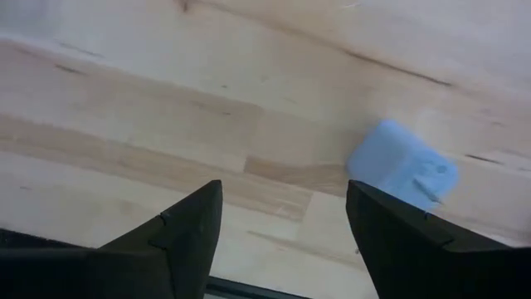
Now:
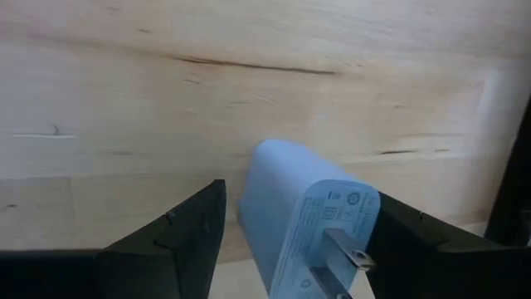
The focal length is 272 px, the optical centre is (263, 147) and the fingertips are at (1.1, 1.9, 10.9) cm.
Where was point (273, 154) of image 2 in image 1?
[389, 128]
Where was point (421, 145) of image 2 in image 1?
[509, 160]
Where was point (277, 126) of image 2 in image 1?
[396, 112]
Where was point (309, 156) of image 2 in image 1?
[414, 137]
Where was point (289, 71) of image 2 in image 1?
[416, 76]
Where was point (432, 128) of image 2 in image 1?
[521, 149]
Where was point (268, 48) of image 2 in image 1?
[407, 57]
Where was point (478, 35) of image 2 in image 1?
out of view
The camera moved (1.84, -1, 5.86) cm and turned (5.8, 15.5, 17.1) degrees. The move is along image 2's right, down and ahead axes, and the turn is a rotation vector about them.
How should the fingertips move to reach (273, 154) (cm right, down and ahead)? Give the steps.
In image 1: (389, 128)
Lens distortion: small
With the camera's turn undone = (389, 128) rotated by (-5.8, -15.5, -17.1) degrees = (302, 133)
Shift in x = 302 - 273 = 29 px
Pixels from centre = 302 - 263 = 39 px
Depth = (focal length * move right - pixels from centre * move ahead) / shift = (272 * 1.84 - 39 * 5.86) / 29 = (500.48 - 228.54) / 29 = 271.94 / 29 = 9.4 cm
Right of the camera = (x - centre x) * depth / focal length = (273 - 263) * 9.4 / 272 = 0.3 cm
Down from the camera = (y - centre y) * depth / focal length = (154 - 147) * 9.4 / 272 = 0.2 cm
From the fingertips = (right, down, depth) - fingertips = (0.3, 0.2, 9.4) - (1.1, 1.9, 10.9) = (-0.8, -1.7, -1.5) cm
Would closing now pinch that exact spot? no
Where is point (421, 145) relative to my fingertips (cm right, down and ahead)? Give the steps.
In image 1: (509, 160)
Lens distortion: small, but the parallax is too slight for a reliable depth
Depth: about 13.4 cm
Right of the camera = (x - centre x) * depth / focal length = (421 - 263) * 13.4 / 272 = 7.8 cm
Down from the camera = (y - centre y) * depth / focal length = (145 - 147) * 13.4 / 272 = -0.1 cm
From the fingertips = (right, down, depth) - fingertips = (7.8, -0.1, 13.4) - (1.1, 1.9, 10.9) = (6.7, -2.0, 2.5) cm
Would closing now pinch that exact spot? no
